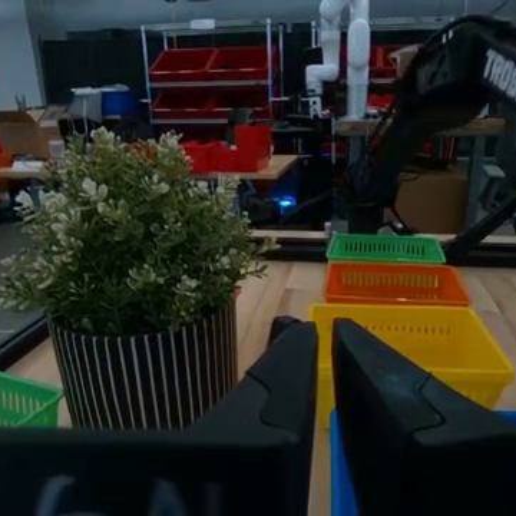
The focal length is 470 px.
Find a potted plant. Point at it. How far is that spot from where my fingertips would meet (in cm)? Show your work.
Where the fingertips would meet: pixel (331, 343), depth ≈ 11.0 cm
Potted plant: pixel (136, 257), depth ≈ 27.4 cm
Forward = object depth - fingertip depth = 27.4 - 11.0 = 16.4 cm
Right of the fingertips ≈ -10.0 cm
Down from the fingertips ≈ -2.2 cm
Total distance = √(forward² + right² + down²) = √(16.4² + (-10.0)² + (-2.2)²) = 19.3 cm
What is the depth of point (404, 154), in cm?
55.5
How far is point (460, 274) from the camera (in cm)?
71.9
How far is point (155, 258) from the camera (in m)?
0.270
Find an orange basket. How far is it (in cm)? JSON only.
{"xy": [363, 284], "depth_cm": 58.3}
